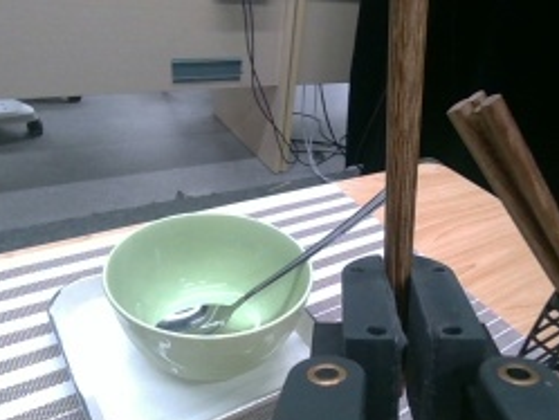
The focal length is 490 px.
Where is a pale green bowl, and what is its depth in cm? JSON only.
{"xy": [196, 257], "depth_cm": 34.1}
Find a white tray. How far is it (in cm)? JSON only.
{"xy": [147, 407], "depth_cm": 28.4}
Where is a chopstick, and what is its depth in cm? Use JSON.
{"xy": [481, 117], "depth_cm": 17.7}
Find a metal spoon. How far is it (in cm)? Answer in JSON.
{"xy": [203, 320], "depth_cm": 31.3}
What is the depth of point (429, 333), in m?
0.079
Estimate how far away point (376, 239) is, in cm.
47.0
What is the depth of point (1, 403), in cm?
27.5
